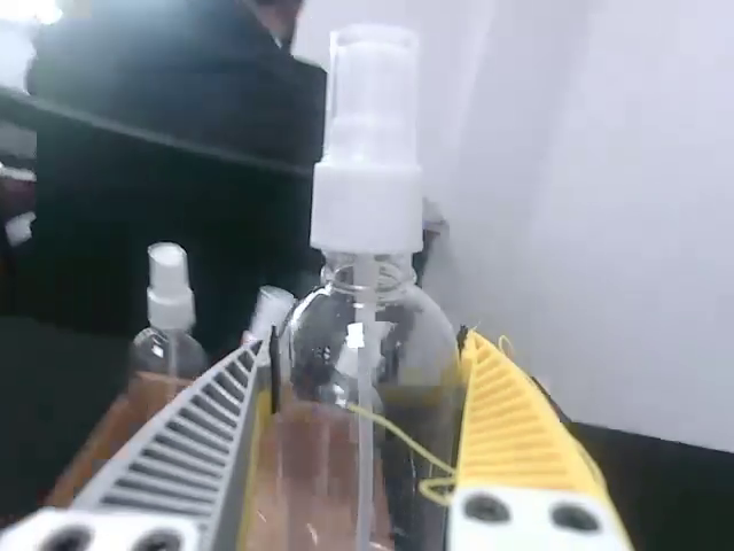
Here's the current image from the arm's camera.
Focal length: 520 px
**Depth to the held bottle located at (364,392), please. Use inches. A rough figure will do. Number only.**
4

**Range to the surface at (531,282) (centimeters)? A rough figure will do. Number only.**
126

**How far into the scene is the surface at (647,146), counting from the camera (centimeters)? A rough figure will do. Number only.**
100

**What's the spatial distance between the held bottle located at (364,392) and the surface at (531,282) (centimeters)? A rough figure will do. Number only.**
123

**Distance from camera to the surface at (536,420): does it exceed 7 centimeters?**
yes

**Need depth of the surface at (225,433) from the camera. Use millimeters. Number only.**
94

